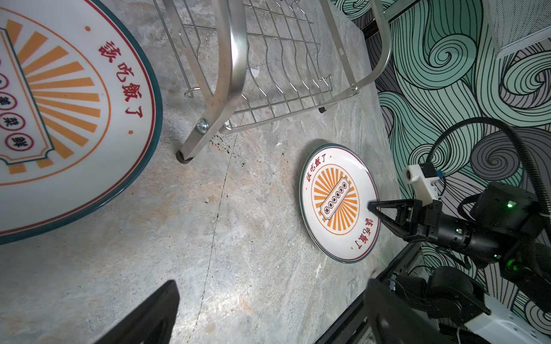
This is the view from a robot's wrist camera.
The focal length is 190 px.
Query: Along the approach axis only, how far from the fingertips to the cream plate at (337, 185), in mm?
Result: 278 mm
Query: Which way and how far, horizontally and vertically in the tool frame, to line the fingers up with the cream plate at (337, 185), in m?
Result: Right 0.136 m / down 0.102 m
